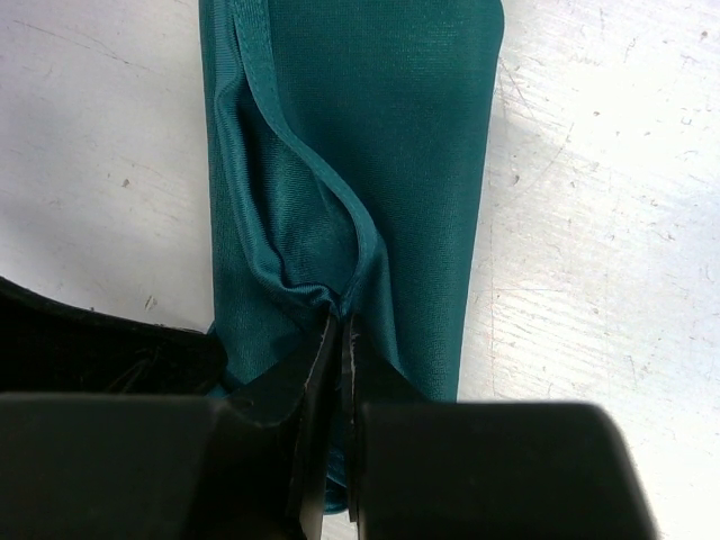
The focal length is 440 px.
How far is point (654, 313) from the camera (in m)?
0.14
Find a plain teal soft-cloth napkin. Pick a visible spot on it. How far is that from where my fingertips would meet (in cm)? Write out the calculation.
Where the fingertips would meet: at (341, 325), depth ~ 14.9 cm
Plain teal soft-cloth napkin: at (349, 106), depth ~ 13.1 cm
Ahead = object depth - fingertip depth = 13.1 - 14.9 = -1.8 cm
Right of the fingertips ~ 0.3 cm
Down from the fingertips ~ -6.7 cm
Straight-line distance = sqrt(ahead**2 + right**2 + down**2) = sqrt((-1.8)**2 + 0.3**2 + (-6.7)**2) = 6.9 cm
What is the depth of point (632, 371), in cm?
14.4
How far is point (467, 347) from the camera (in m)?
0.15
